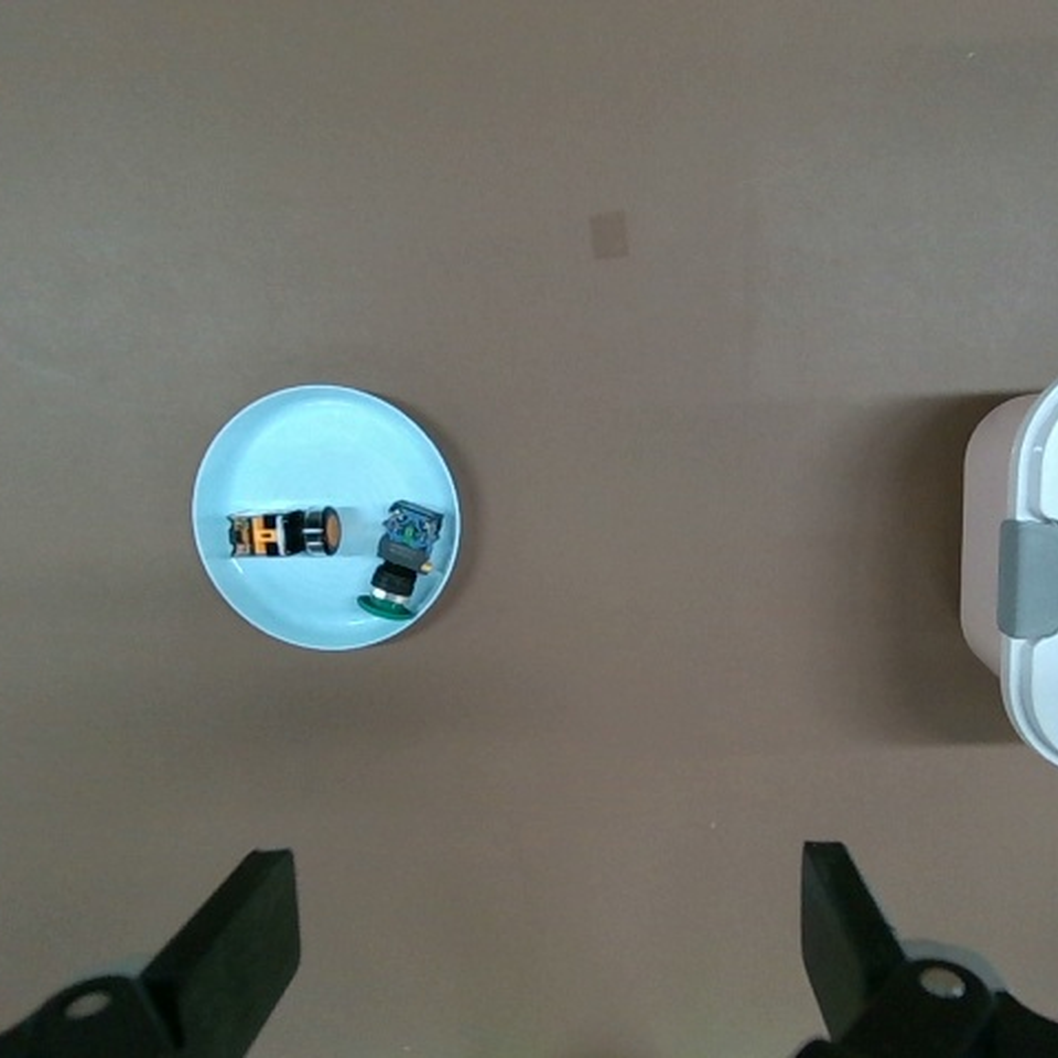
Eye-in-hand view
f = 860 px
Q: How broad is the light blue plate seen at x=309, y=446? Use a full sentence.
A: The span of the light blue plate seen at x=309, y=446 from edge to edge is 18.5 cm.
